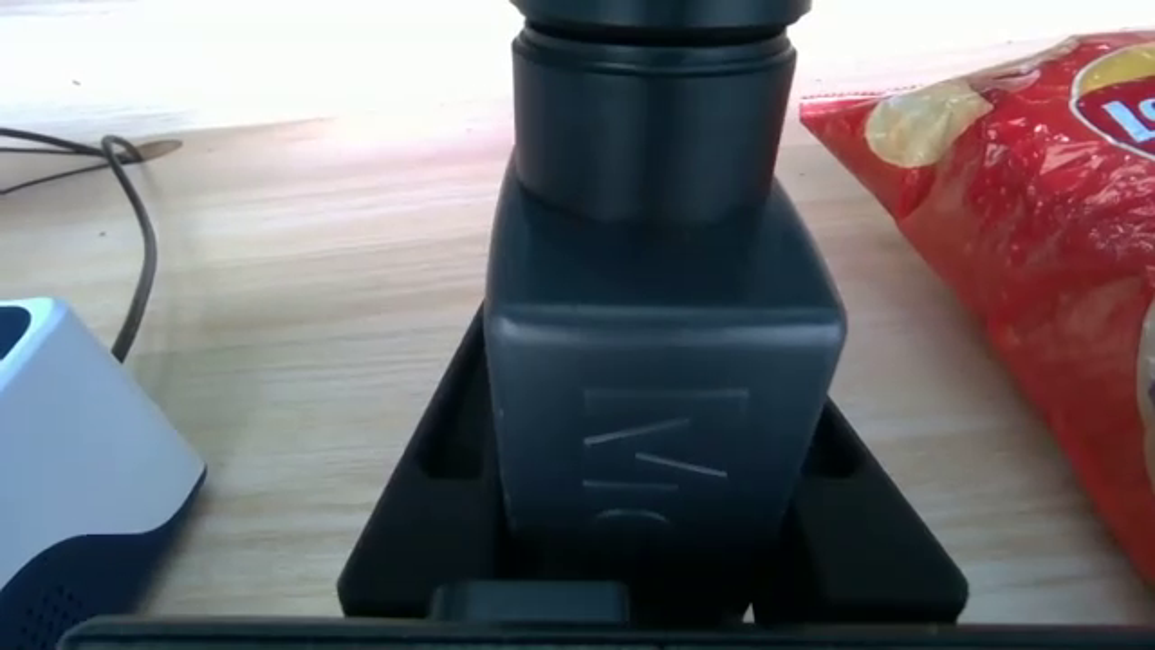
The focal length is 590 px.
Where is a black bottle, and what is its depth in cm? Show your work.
Location: (668, 318)
Edges: (488, 283), (831, 283)
Size in the image = 831 - 488 = 343 px
Physical size ~ 3.6 cm
Depth = focal length * physical size / size in the image = 590 * 3.6 / 343 = 6.2 cm
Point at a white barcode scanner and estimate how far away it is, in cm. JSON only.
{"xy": [101, 470], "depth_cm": 13.8}
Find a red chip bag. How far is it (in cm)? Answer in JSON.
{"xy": [1000, 156], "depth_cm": 16.4}
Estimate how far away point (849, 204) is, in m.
0.271
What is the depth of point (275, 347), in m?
0.235
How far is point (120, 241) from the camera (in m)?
0.317
